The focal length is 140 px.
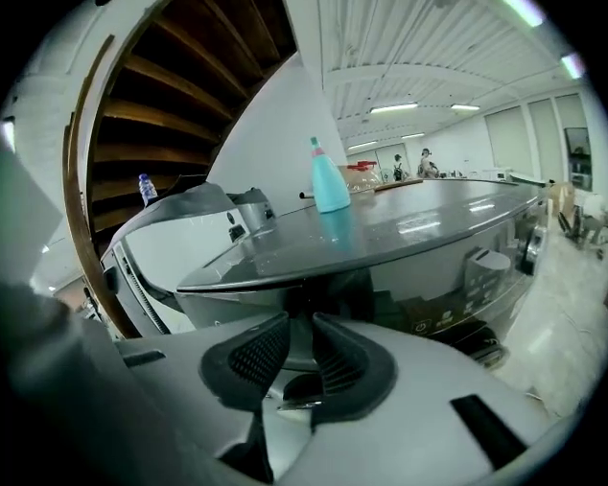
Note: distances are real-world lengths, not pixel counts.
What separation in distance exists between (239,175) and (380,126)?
4.44 metres

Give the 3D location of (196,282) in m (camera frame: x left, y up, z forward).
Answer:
(0.130, -0.048, 0.148)

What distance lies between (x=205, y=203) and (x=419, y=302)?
0.61 metres

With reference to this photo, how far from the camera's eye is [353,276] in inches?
3.83

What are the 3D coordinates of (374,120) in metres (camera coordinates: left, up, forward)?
(-1.953, 3.392, 3.021)

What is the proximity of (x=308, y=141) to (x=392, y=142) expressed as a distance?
429.1 cm

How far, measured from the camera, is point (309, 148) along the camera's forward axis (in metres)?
1.39

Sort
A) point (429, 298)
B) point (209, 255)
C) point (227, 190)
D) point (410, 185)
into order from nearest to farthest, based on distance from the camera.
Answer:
point (429, 298)
point (410, 185)
point (209, 255)
point (227, 190)

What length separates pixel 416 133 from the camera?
10.222ft

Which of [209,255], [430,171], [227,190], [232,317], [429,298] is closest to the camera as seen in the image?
[429,298]

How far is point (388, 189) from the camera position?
1.328 ft

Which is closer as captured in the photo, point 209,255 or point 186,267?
point 186,267

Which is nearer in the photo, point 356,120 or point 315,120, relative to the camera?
point 315,120

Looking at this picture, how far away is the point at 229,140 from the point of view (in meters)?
1.31

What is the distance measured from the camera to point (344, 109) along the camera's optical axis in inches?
105.60

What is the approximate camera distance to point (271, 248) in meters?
0.17

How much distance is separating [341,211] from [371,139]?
5.33 m

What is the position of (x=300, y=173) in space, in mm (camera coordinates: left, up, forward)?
(37, 752, 1478)

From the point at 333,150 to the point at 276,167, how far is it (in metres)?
0.66

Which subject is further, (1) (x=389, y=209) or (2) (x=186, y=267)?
(2) (x=186, y=267)

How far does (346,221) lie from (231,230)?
49.7 centimetres

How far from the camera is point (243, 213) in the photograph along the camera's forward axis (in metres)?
1.02

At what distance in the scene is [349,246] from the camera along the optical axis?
130mm
